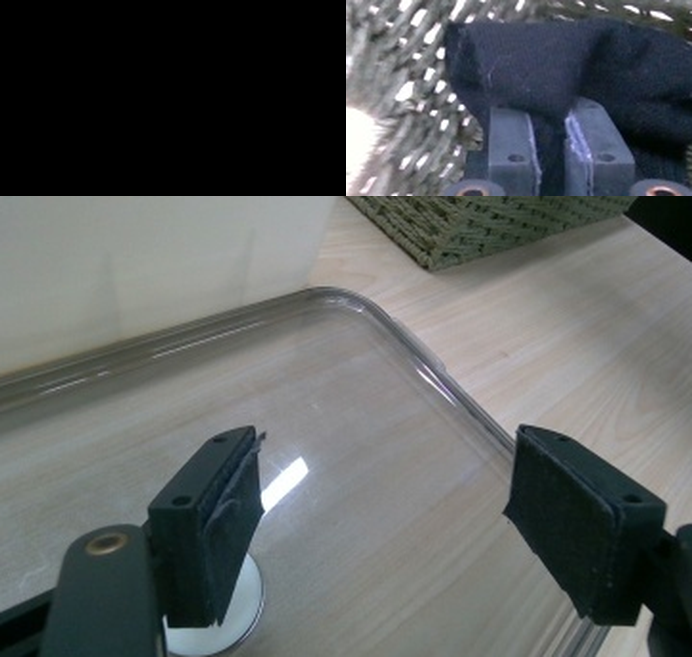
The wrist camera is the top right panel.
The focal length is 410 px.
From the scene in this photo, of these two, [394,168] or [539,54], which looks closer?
[539,54]

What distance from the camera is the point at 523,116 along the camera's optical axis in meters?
0.096

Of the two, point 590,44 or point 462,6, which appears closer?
point 590,44

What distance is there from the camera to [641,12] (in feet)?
0.544

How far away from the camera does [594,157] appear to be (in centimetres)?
7.7

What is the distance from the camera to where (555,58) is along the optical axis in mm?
101

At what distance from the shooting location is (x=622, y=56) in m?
0.108

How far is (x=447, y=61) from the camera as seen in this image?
14.1cm

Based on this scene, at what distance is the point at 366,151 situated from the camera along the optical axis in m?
0.130

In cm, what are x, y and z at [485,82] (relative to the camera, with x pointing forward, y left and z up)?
(10.1, 0.8, 0.4)

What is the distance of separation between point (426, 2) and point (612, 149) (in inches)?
3.11

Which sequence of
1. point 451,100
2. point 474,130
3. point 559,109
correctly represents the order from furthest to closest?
1. point 474,130
2. point 451,100
3. point 559,109

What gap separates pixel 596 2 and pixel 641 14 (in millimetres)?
19

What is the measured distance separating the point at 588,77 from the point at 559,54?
0.012 metres

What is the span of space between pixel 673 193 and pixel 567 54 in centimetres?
4.3

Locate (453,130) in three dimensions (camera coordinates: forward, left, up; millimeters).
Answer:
(171, 27, -13)

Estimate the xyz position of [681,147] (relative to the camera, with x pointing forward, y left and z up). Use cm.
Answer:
(11.7, -4.5, -1.4)

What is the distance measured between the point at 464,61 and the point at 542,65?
25 mm

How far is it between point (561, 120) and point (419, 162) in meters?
0.081

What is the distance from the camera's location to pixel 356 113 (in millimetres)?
123

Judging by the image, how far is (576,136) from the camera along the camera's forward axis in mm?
88

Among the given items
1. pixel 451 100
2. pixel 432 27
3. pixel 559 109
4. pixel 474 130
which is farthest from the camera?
pixel 474 130
